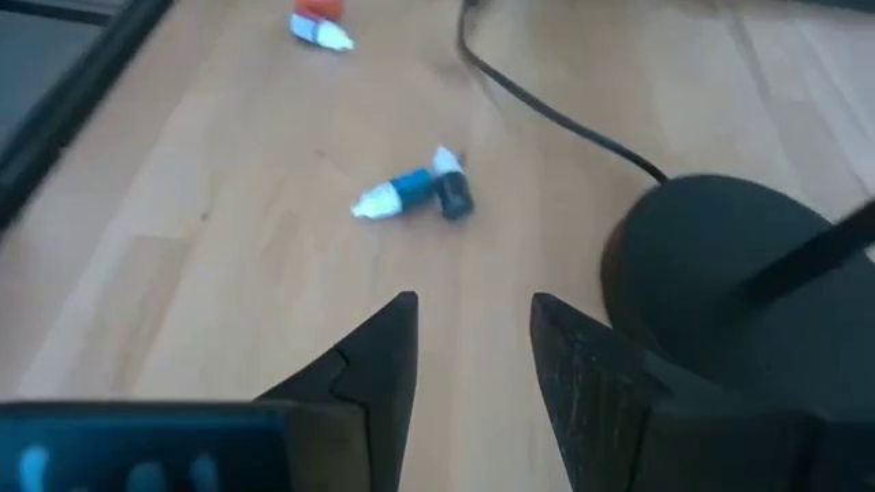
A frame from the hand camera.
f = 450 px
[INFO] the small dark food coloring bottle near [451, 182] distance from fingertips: 0.151 metres.
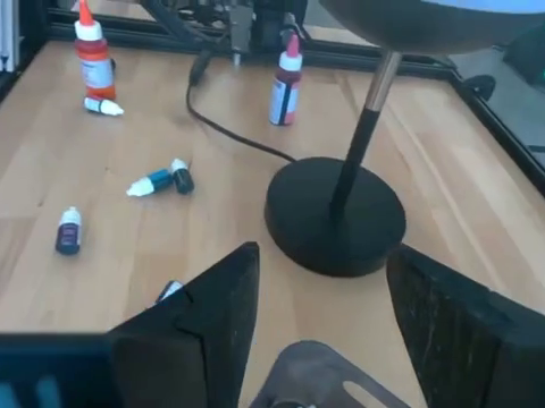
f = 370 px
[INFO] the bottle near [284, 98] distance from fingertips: 0.408 metres.
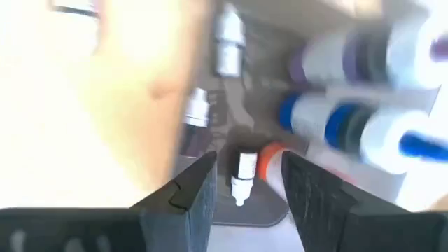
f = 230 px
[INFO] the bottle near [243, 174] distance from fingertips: 0.075 metres.
